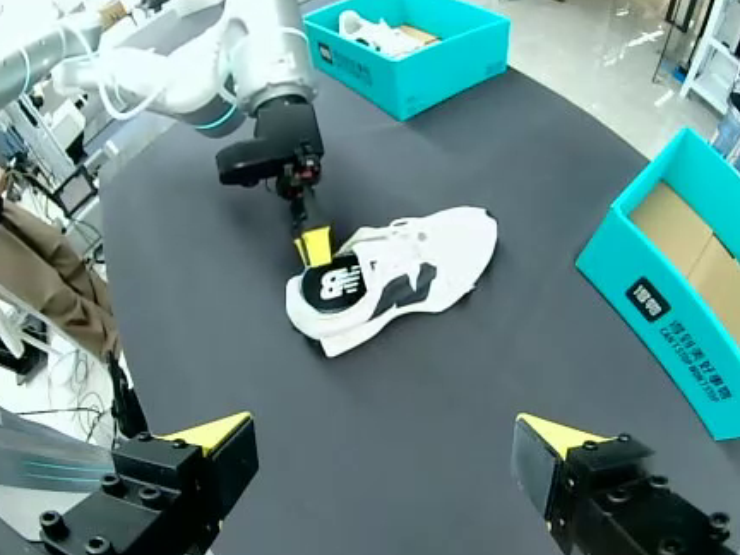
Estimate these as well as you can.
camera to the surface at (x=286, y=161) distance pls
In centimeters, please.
about 35.5 centimeters
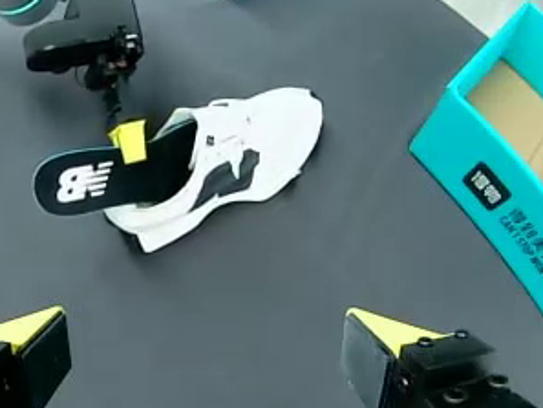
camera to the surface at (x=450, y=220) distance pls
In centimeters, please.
about 46.8 centimeters
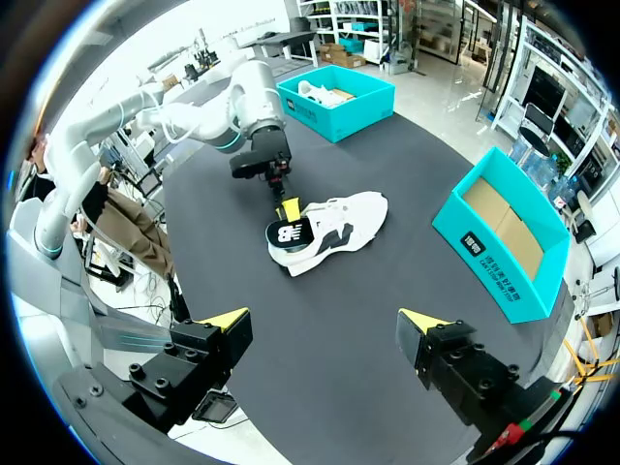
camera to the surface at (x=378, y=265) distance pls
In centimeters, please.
about 44.5 centimeters
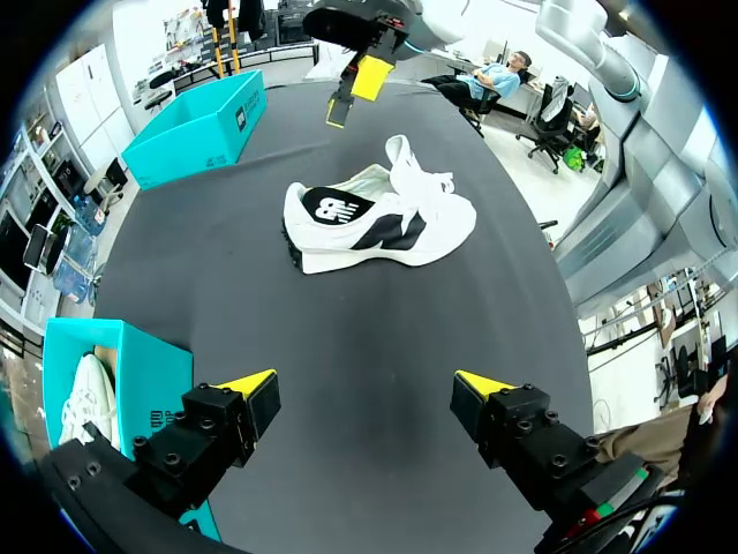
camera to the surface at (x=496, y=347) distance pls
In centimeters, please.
about 30.8 centimeters
